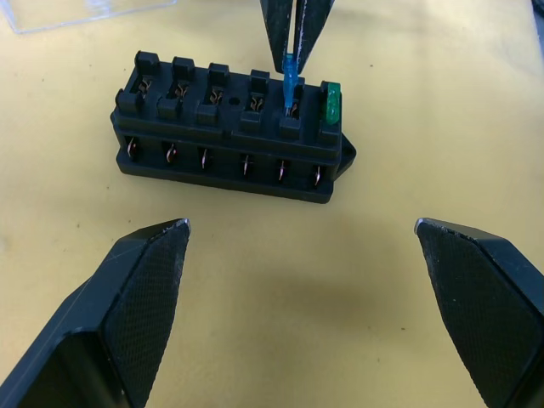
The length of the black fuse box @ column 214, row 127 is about 10 cm.
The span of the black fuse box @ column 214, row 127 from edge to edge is 5 cm.
